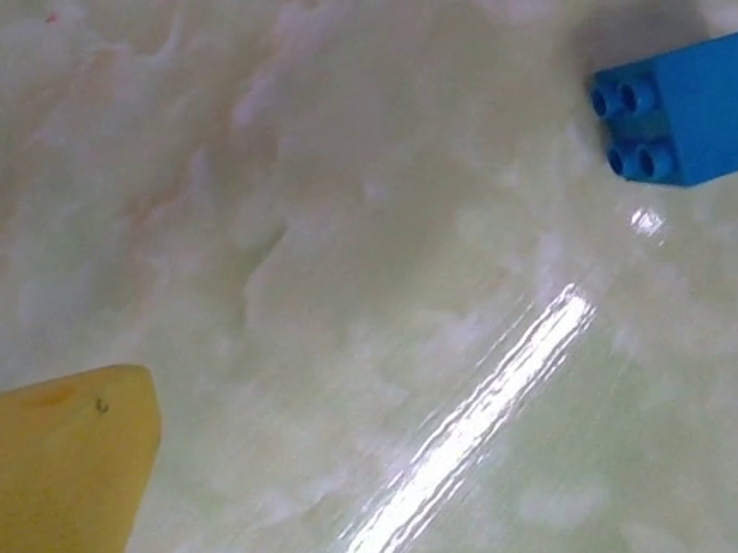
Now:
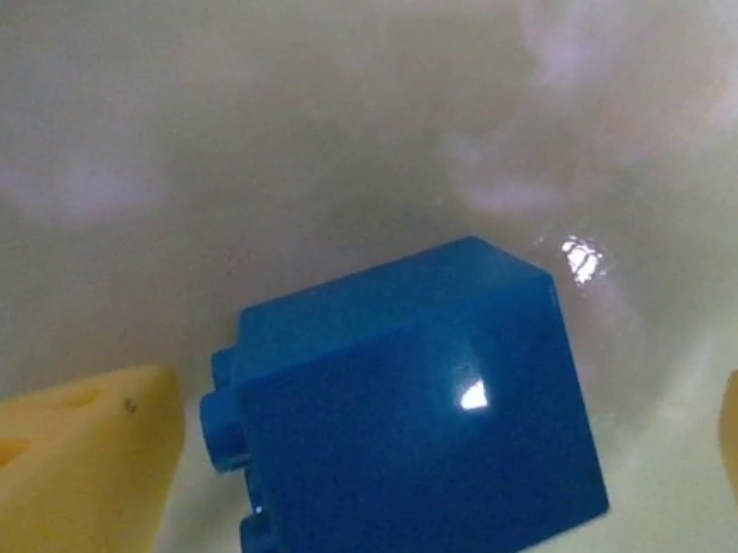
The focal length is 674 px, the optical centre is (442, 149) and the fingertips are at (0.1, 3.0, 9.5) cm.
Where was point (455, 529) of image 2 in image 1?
out of view
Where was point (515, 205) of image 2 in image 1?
[735, 20]
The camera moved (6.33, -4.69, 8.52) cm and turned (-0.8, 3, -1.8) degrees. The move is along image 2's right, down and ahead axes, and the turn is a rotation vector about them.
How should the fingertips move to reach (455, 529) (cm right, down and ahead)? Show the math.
In image 1: out of view, so can't triangulate
Depth ~ 7.7 cm
Right of the camera = (x - centre x) * depth / focal length = (455 - 442) * 7.7 / 674 = 0.1 cm
Down from the camera = (y - centre y) * depth / focal length = (529 - 149) * 7.7 / 674 = 4.3 cm
Offset = (right, down, depth) - fingertips = (0.1, 4.3, 7.7) - (0.1, 3.0, 9.5) = (0.0, 1.3, -1.8) cm
Is that point where the fingertips would close? yes
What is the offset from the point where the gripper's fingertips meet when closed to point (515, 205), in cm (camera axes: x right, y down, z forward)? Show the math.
In image 1: (735, 20)
Lens distortion: small
Without the rotation = (735, 20) rotated by (0.8, -3, 1.8) degrees = (699, 22)
Disparity in x = 699 - 515 = 184 px
Pixels from centre = 699 - 442 = 257 px
Depth = (focal length * move right - pixels from centre * move ahead) / disparity = (674 * 6.33 - 257 * 8.52) / 184 = (4266.42 - 2189.64) / 184 = 2076.78 / 184 = 11.3 cm
Right of the camera = (x - centre x) * depth / focal length = (515 - 442) * 11.3 / 674 = 1.2 cm
Down from the camera = (y - centre y) * depth / focal length = (205 - 149) * 11.3 / 674 = 0.9 cm
Offset = (right, down, depth) - fingertips = (1.2, 0.9, 11.3) - (0.1, 3.0, 9.5) = (1.1, -2.1, 1.8) cm
Is that point where the fingertips would close? no
